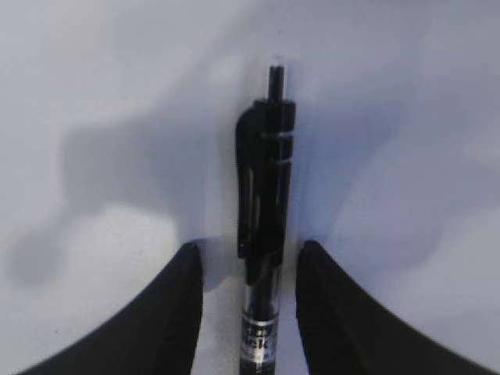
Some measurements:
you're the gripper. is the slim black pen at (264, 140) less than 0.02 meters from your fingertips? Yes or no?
No.
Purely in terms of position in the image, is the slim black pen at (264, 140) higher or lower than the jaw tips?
Higher.
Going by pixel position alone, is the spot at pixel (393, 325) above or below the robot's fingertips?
Below.
